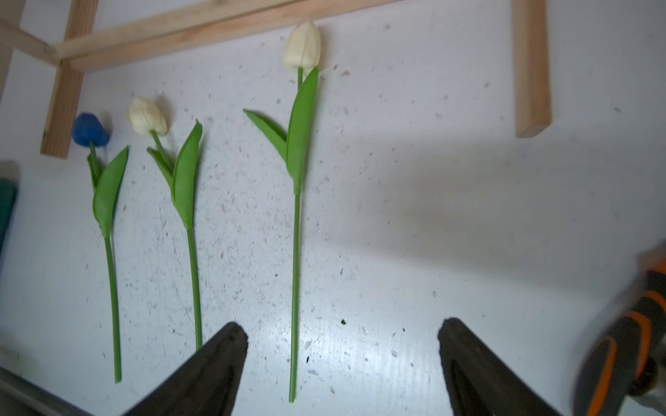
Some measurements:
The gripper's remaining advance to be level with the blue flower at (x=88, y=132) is 25.3 centimetres.
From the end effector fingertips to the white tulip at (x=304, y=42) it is 23.7 centimetres.
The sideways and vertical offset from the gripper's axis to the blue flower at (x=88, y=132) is 33.7 centimetres left and 2.9 centimetres up.
